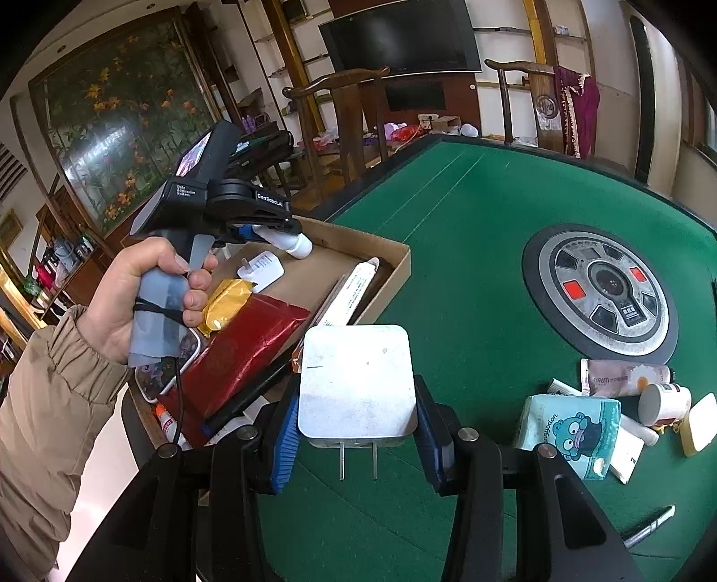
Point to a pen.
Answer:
(649, 526)

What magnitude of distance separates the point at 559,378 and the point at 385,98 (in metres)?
2.572

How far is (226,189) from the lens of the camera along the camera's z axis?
0.176 m

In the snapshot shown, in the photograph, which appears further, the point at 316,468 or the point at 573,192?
the point at 573,192

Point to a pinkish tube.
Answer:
(623, 378)

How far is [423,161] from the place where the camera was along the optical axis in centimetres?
51.3

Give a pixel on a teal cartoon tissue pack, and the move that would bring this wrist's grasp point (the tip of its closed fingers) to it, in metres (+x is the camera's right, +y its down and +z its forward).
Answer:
(571, 431), offset (0.136, 0.041, -0.009)

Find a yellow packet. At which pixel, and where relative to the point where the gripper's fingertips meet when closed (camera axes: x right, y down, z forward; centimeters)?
(226, 300), offset (-14.3, -4.6, 15.3)

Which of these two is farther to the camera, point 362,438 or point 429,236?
point 429,236

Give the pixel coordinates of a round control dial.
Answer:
(600,288)

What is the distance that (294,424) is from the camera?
92mm

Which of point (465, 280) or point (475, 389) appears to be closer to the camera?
point (475, 389)

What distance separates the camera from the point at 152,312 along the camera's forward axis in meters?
0.156

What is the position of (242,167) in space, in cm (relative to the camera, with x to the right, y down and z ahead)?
(-66.7, -84.6, 139.3)

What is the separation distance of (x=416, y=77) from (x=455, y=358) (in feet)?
7.834

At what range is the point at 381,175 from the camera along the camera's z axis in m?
0.494

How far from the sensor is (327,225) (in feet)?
1.064

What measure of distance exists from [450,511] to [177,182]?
294 mm

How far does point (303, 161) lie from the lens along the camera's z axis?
2218 millimetres

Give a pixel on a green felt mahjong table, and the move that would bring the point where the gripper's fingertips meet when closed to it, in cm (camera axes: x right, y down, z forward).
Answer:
(471, 232), offset (14.9, -13.4, 19.1)

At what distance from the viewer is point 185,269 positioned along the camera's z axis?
6.98 inches

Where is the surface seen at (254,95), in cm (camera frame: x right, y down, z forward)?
(-118.0, -253.6, 237.4)

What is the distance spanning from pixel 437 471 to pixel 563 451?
128 mm
